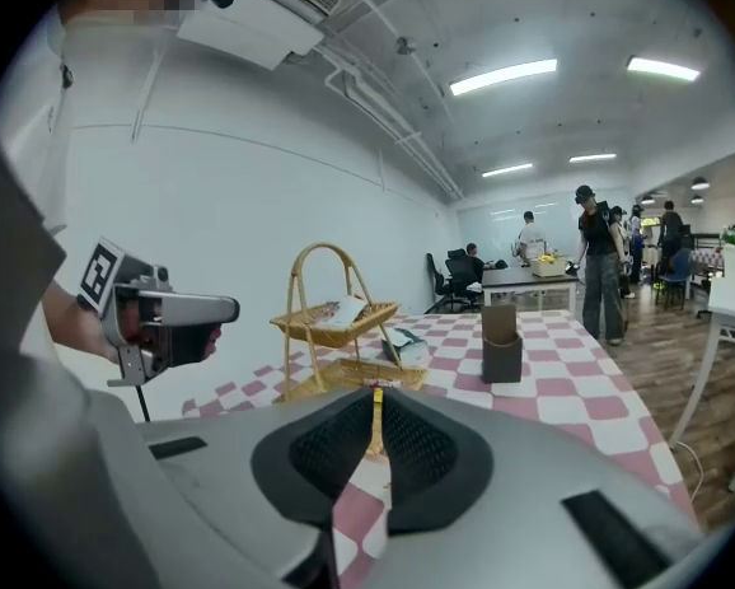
Input: Which would the camera see as farther away: the spot at column 313, row 291 or the spot at column 326, row 331?
Output: spot at column 313, row 291
Input: Estimate the distance that separates the spot at column 530, row 180 and the spot at column 440, row 304. Use metres. Leave out the unit.
Output: 3.87
Input: nearer the camera? the spot at column 552, row 274 or the spot at column 406, row 163
Output: spot at column 552, row 274
Input: Does the camera see the spot at column 440, row 304 from a shorter distance than the spot at column 232, row 258?
Output: No
Input: Give me the range from the camera to the spot at column 530, row 180. Use metres. Leave out the unit.
Output: 3.25
Input: If you measured straight from the spot at column 552, row 274 to the spot at column 313, row 291 with a ruler, what would you get in metres? Leave out the unit.
Output: 1.96
Input: Now find how far the spot at column 406, row 163 is from the spot at column 232, row 258. Use metres. Leave out the unit.
Output: 3.23
